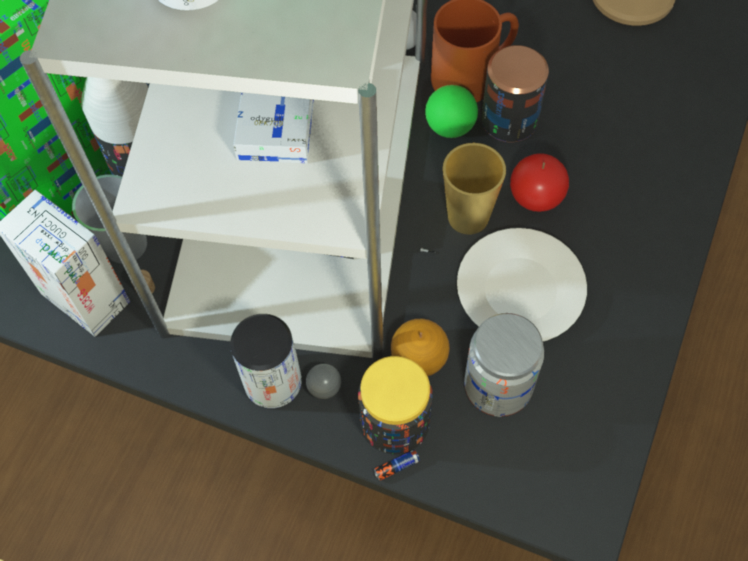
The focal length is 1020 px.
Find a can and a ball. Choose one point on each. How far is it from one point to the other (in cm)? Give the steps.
Can: at (266, 360), depth ≈ 106.7 cm
Ball: at (323, 381), depth ≈ 114.5 cm
Difference across the image ≈ 6.3 cm
Depth difference = 114.5 − 106.7 = 7.8 cm
Total distance = √(difference across the image² + depth difference²) = √(6.3² + 7.8²) = 10.0 cm
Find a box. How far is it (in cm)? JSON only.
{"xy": [64, 262], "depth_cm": 107.7}
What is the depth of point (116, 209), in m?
0.992
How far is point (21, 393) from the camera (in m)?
2.134
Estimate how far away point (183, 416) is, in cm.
210.5
